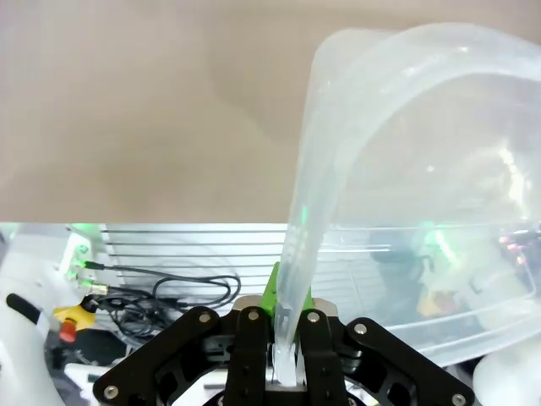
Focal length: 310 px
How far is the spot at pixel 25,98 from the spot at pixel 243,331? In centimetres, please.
26.6 centimetres.
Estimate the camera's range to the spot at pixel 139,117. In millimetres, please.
229 millimetres.
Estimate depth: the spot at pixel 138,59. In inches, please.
7.8 inches.
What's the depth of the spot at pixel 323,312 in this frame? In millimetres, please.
109 millimetres.
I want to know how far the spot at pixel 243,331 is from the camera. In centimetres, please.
9.9 centimetres.
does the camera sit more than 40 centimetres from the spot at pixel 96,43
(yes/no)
No.
